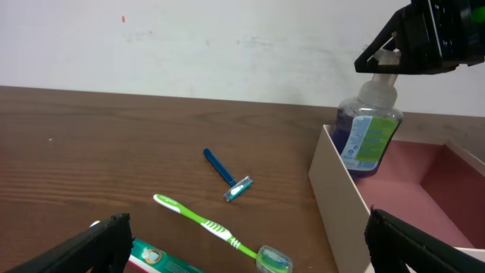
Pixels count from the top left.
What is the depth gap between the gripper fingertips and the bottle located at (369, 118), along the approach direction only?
The fingertips would come level with the bottle located at (369, 118) after a forward move of 20.1 centimeters.
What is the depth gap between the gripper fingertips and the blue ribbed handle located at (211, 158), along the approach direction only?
The fingertips would come level with the blue ribbed handle located at (211, 158) after a forward move of 26.5 centimeters.
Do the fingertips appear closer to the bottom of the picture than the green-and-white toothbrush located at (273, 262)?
Nope.
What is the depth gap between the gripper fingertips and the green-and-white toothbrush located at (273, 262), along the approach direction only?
The fingertips would come level with the green-and-white toothbrush located at (273, 262) after a forward move of 9.1 centimeters.
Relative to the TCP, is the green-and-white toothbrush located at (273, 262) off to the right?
yep
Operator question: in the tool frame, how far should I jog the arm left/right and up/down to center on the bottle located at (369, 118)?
Aligning the claw with the bottle located at (369, 118) in the gripper's frame takes 14.9 centimeters to the right and 3.6 centimeters down.
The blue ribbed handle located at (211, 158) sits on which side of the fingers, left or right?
The lateral correction needed for the blue ribbed handle located at (211, 158) is to the left.
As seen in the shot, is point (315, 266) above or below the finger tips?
In the shot, point (315, 266) is below the finger tips.
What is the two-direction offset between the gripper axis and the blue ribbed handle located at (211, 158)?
To line the gripper up with the blue ribbed handle located at (211, 158) in its own frame, it should move 5.3 centimeters to the left and 12.9 centimeters down.
